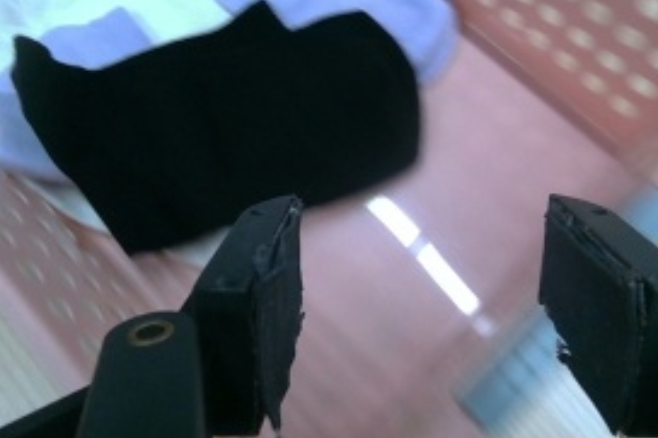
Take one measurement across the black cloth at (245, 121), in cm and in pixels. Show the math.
Real span ~ 14.5 cm
Endpoints: (47, 149), (416, 97)
Span in the image = sqrt((416 - 47)**2 + (149 - 97)**2) = 373 px
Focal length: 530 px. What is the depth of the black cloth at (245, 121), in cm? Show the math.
Distance = focal length * real span / span in the image = 530 * 14.5 / 373 = 20.6 cm
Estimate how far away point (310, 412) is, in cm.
20.2
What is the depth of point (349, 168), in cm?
21.8
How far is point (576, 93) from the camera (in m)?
0.227
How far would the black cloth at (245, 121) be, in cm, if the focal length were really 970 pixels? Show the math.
Distance = focal length * real span / span in the image = 970 * 14.5 / 373 = 37.7 cm
